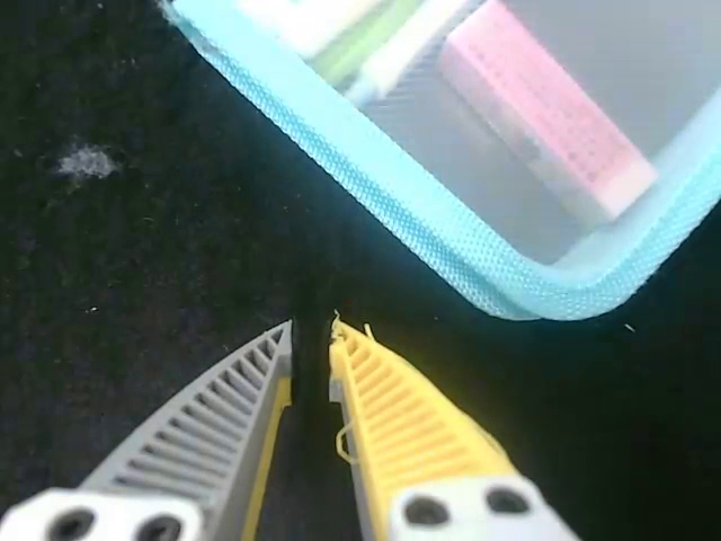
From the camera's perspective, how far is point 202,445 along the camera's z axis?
3.45 inches

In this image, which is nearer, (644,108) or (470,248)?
(470,248)

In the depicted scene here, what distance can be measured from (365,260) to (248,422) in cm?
6.3

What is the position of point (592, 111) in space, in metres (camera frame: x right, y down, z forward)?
(0.066, -0.041, 0.139)

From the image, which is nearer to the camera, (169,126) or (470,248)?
(470,248)

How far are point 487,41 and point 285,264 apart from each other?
0.084m

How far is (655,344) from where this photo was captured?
142 mm

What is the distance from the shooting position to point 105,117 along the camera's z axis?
0.494ft

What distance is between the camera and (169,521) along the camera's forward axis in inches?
2.73

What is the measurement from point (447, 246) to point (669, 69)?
0.088 metres

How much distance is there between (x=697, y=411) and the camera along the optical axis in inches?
5.56

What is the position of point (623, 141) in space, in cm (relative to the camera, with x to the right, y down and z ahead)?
(7.3, -3.3, 13.7)

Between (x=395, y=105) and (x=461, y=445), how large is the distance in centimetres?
9.6

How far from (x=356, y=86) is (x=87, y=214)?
0.085 meters

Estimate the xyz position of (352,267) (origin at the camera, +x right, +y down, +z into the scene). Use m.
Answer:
(0.001, 0.001, 0.144)

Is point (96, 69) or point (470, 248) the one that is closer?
point (470, 248)

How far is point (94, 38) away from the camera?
0.153 metres

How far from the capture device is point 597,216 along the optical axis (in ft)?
0.453

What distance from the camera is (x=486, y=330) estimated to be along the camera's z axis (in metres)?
0.143

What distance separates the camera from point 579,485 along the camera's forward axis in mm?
140
